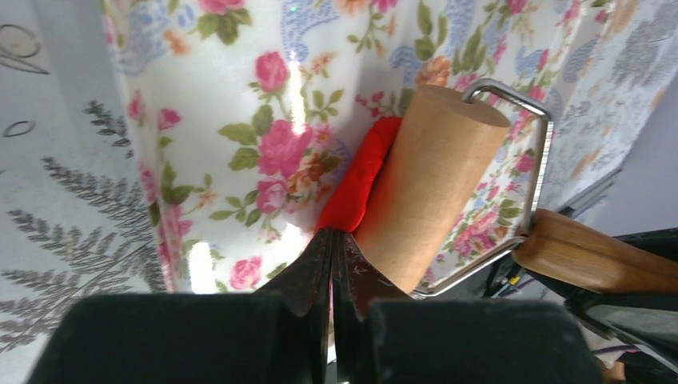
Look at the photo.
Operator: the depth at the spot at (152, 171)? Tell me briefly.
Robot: Estimated at 104 millimetres.
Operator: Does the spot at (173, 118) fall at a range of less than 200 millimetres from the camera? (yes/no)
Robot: yes
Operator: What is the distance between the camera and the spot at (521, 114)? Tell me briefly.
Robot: Close to 253 millimetres.
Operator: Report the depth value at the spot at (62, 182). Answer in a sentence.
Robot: The depth is 99 millimetres.
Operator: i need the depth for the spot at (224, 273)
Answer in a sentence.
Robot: That's 151 millimetres.
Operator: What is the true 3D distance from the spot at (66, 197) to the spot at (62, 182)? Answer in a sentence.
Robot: It's about 5 millimetres.
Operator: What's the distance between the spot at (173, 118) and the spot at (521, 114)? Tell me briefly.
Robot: About 239 millimetres.
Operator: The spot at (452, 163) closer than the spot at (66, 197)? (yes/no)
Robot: no
